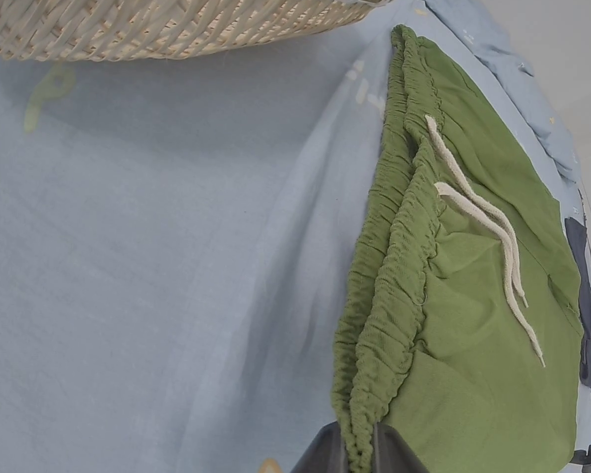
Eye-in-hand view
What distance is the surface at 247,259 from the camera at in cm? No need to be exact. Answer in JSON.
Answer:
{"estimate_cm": 11}
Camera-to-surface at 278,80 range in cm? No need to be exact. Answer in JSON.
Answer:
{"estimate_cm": 15}
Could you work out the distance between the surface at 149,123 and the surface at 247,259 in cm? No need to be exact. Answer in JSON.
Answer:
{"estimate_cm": 8}
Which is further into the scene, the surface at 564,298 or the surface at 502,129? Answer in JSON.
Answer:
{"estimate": "surface at 564,298"}
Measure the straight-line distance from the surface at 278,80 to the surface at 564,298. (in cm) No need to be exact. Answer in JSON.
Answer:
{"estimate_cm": 42}
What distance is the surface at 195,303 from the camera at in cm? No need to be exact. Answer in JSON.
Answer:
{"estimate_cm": 9}
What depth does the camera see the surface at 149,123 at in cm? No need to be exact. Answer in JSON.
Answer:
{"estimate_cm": 11}
